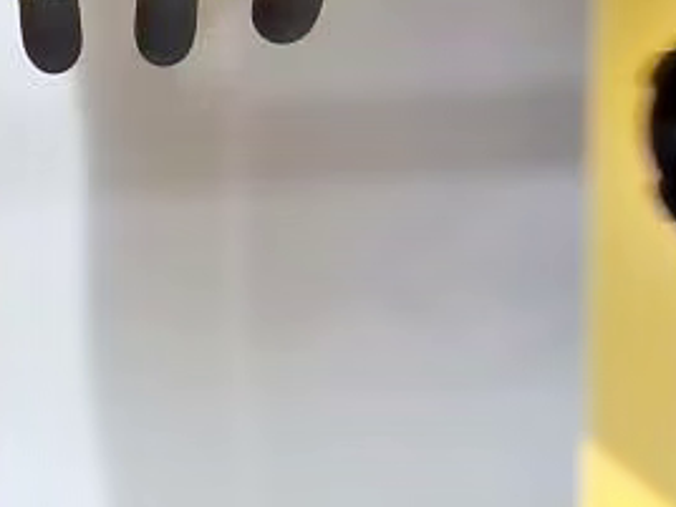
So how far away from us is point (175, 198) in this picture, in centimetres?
approximately 57.4 cm
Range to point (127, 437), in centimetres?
approximately 62.6 cm
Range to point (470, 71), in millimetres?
approximately 589 mm
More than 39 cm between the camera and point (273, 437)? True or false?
true
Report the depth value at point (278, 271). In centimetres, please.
approximately 60.6 cm
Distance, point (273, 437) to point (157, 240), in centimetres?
approximately 18.3 cm
